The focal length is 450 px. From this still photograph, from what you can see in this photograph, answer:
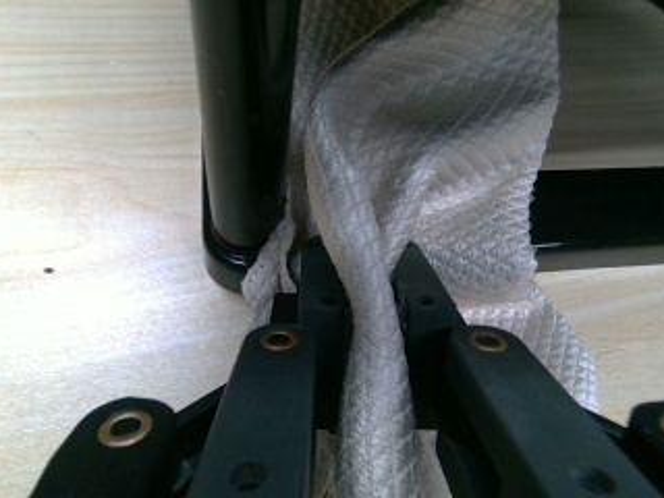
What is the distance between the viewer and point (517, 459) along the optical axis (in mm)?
50

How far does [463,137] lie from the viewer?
0.105m

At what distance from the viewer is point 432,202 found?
107mm

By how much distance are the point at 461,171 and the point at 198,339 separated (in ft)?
0.250

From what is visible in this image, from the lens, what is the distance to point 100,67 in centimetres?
15.4

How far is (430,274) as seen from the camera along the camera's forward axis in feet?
0.287

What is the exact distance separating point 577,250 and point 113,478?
13.2 centimetres

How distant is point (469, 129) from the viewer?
0.344 ft

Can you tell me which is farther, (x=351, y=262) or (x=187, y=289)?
(x=187, y=289)

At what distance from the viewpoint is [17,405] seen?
97 millimetres

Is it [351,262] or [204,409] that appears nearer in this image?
[204,409]

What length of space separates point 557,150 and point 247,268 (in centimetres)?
12.5

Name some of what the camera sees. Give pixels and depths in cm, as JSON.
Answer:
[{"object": "white cloth", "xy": [428, 133], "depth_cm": 10.3}]

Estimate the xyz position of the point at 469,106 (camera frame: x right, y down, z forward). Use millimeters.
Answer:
(31, -32, 102)

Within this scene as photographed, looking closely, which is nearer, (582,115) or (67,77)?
(67,77)

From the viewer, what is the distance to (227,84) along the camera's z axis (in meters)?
0.075

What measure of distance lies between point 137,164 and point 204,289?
0.048 m

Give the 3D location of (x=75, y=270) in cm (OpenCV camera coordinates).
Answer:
(-6.7, 0.6, 11.5)
